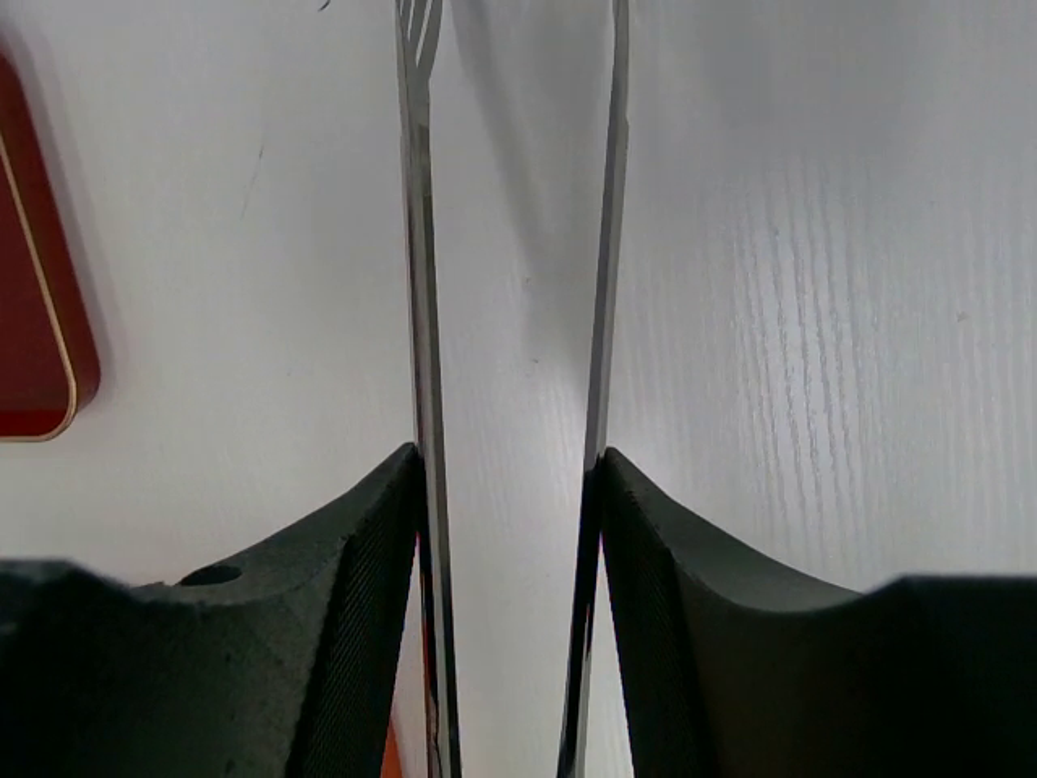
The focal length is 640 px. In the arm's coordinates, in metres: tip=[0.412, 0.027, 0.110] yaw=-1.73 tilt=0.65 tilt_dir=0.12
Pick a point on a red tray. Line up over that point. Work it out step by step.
Red tray: pixel (49, 355)
Where the gripper would land: (565, 376)
Gap right in the picture ≈ -0.230 m
Gap up in the picture ≈ -0.002 m
Picture right, in the arm's axes = (cos(yaw), sin(yaw)) = (cos(-1.73), sin(-1.73)) = (-0.159, -0.987)
Picture up, in the arm's axes = (-sin(yaw), cos(yaw)) = (0.987, -0.159)
Move = gap right × picture right + gap up × picture up = -0.230 × (-0.159, -0.987) + (-0.002) × (0.987, -0.159) = (0.035, 0.227) m
New position = tip + move = (0.412, 0.027) + (0.035, 0.227) = (0.447, 0.254) m
Length of the move = √(0.035² + 0.227²) = 0.230 m
Lined up to begin with (within 0.02 m)? 0.230 ≥ 0.02, so no
